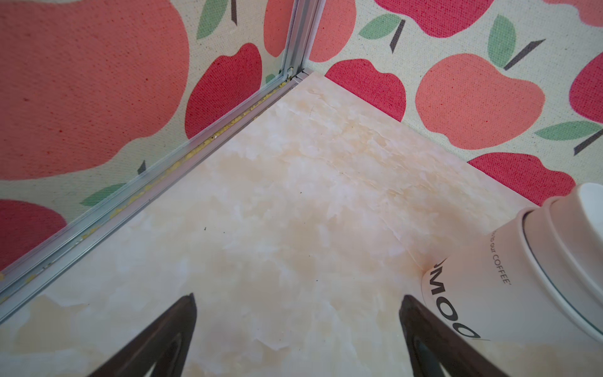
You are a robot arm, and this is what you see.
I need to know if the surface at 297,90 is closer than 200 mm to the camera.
no
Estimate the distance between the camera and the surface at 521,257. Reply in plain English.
The surface at 521,257 appears at a camera distance of 138 mm.
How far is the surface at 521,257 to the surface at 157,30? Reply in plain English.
Straight-line distance, the surface at 521,257 to the surface at 157,30: 329 mm.
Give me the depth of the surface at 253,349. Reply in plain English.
The image puts the surface at 253,349 at a depth of 160 mm.
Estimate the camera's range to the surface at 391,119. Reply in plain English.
The image puts the surface at 391,119 at a depth of 404 mm.
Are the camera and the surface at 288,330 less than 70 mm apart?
no
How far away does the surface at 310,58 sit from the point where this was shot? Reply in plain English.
Looking through the camera, the surface at 310,58 is about 453 mm away.
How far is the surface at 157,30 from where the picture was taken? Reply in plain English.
In this image, the depth of the surface at 157,30 is roughly 192 mm.
